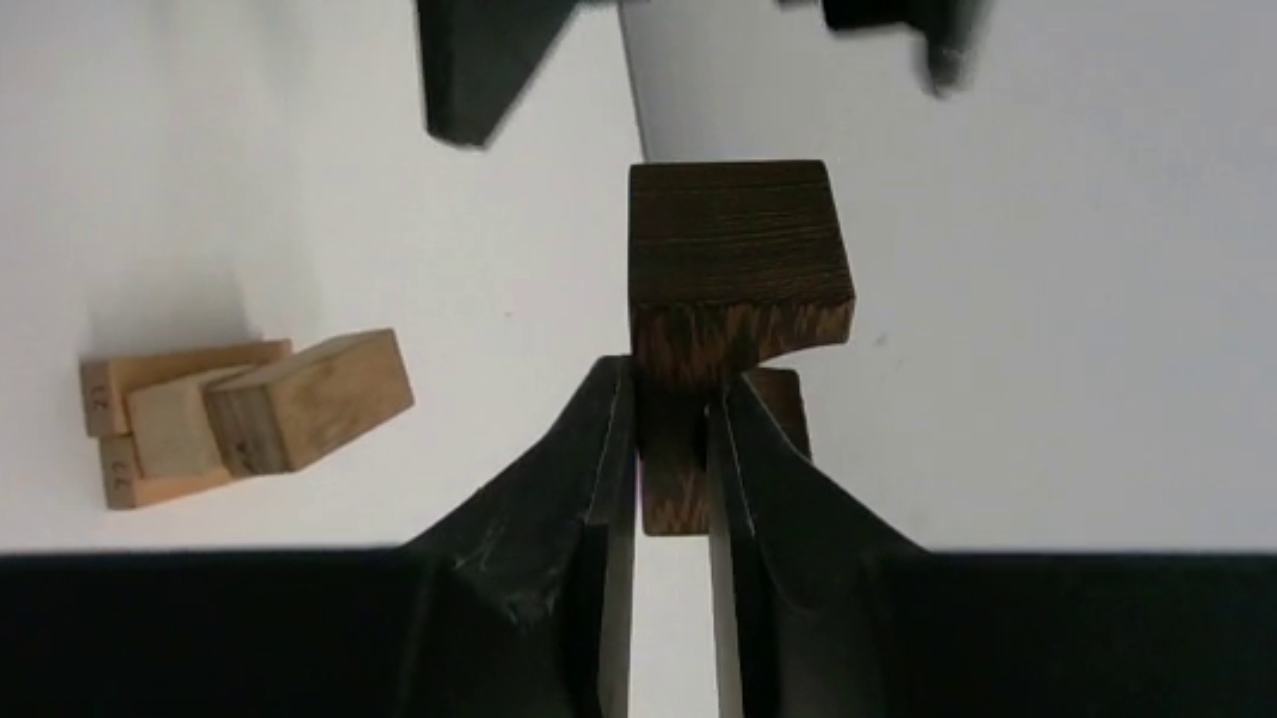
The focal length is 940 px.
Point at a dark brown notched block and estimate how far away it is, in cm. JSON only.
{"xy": [738, 251], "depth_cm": 13.2}
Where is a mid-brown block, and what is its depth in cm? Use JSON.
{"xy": [287, 413], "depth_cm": 28.5}
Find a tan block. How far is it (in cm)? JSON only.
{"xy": [127, 490], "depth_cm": 30.2}
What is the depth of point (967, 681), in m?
0.031
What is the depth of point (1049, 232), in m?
0.673
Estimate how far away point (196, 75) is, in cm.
35.9
